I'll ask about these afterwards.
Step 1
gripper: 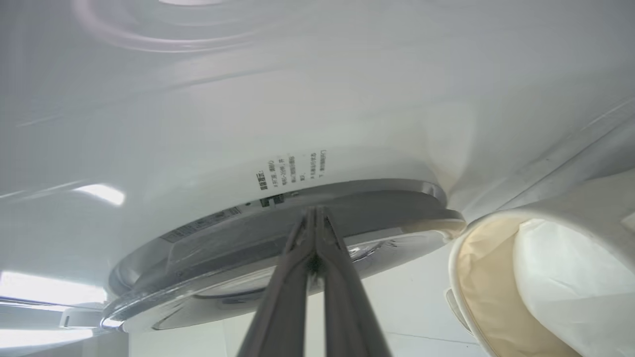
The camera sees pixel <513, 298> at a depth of 42.2 centimeters.
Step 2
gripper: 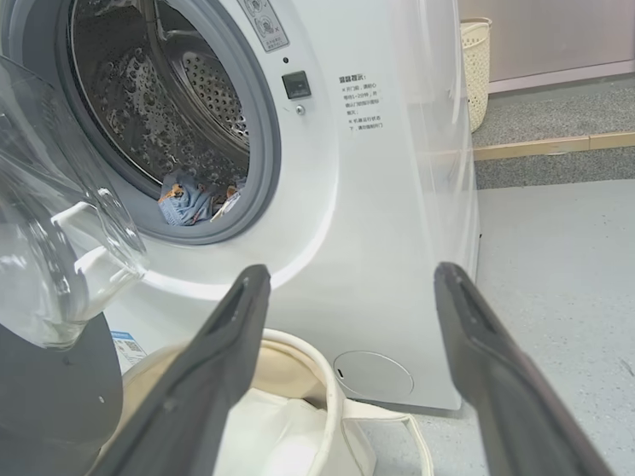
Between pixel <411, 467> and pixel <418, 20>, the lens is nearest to pixel <418, 20>.
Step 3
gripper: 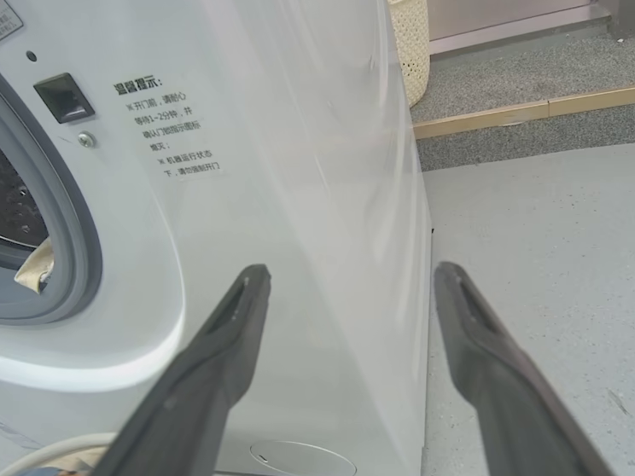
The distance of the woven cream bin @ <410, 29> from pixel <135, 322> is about 74.6 centimeters.
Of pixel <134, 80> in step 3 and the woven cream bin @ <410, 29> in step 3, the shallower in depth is pixel <134, 80> in step 3.
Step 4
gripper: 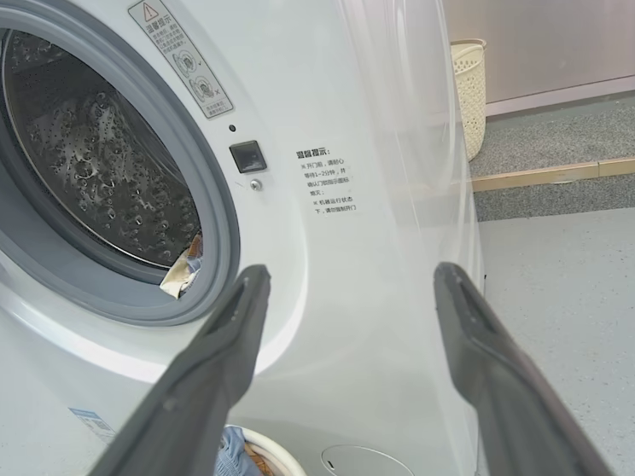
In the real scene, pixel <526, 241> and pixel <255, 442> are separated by 71.5 centimeters, point to point.
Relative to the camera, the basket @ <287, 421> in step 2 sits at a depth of 54.1 centimeters.
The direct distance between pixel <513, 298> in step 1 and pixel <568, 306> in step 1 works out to 9.7 centimeters.
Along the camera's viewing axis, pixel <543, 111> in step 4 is 111.7 centimeters out.
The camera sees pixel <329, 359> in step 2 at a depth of 58.5 centimeters.
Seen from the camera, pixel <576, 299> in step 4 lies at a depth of 72.0 centimeters.
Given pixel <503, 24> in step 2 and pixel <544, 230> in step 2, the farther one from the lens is pixel <503, 24> in step 2.
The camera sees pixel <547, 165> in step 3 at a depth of 82.6 centimeters.
